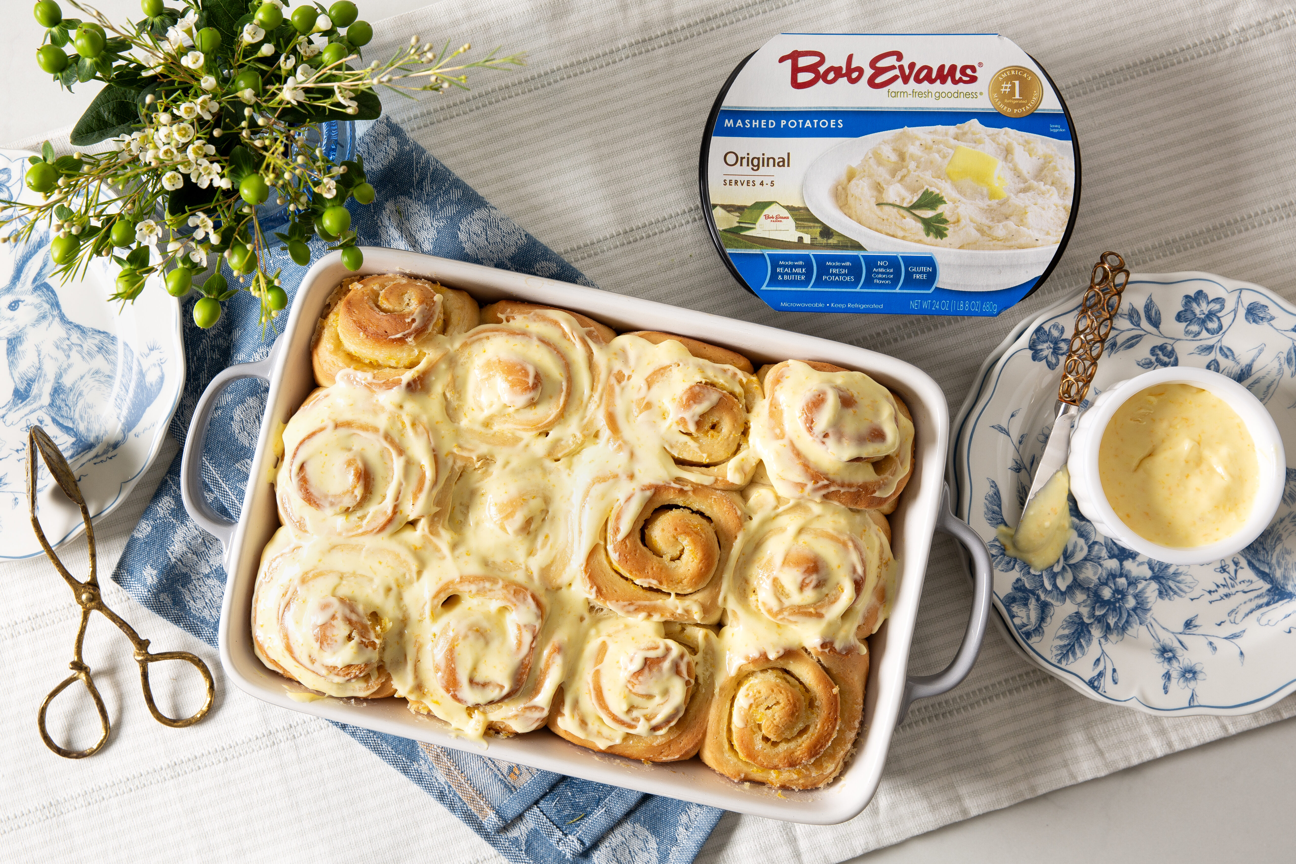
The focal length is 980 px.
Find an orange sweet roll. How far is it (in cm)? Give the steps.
Location: (486, 652)
Edges: (397, 680), (578, 622)
Size in the image = √((578 − 397)² + (680 − 622)²) = 190 px
True size ≈ 8.7 cm
Distance = focal length × true size / size in the image = 980 × 8.7 / 190 = 44.9 cm
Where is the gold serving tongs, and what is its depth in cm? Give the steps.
Location: (95, 605)
Edges: (33, 426), (162, 724)
Size in the image = √((162 − 33)² + (724 − 426)²) = 325 px
True size ≈ 17.3 cm
Distance = focal length × true size / size in the image = 980 × 17.3 / 325 = 52.2 cm
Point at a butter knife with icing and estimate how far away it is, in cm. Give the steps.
Location: (1071, 398)
Edges: (1029, 564), (1112, 253)
Size in the image = √((1112 − 1029)² + (564 − 253)²) = 322 px
True size ≈ 16.2 cm
Distance = focal length × true size / size in the image = 980 × 16.2 / 322 = 49.3 cm
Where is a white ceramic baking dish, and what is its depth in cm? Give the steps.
Location: (551, 748)
Edges: (188, 443), (979, 624)
Size in the image = √((979 − 188)² + (624 − 443)²) = 811 px
True size ≈ 38.4 cm
Distance = focal length × true size / size in the image = 980 × 38.4 / 811 = 46.4 cm
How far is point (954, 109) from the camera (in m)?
0.499
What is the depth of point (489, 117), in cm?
53.8
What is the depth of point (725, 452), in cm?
45.2
